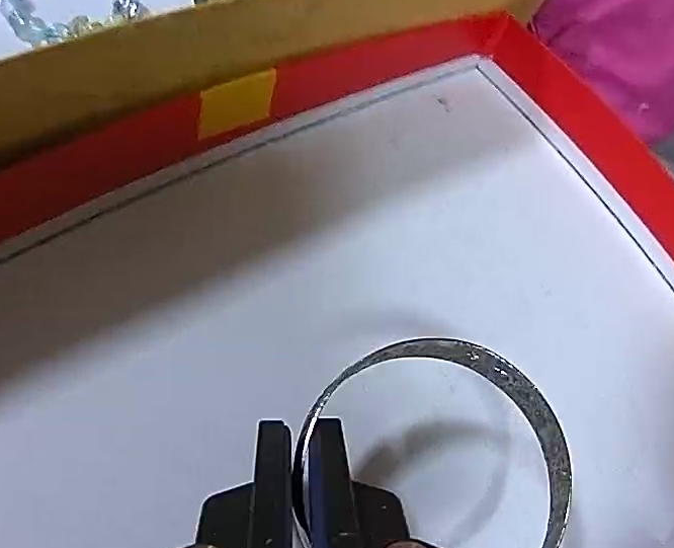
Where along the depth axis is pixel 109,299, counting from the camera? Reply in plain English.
Its depth is about 147 millimetres.
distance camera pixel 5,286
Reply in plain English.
Roughly 140 millimetres from the viewpoint.
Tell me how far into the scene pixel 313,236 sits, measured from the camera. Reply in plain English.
Somewhere near 174 millimetres.
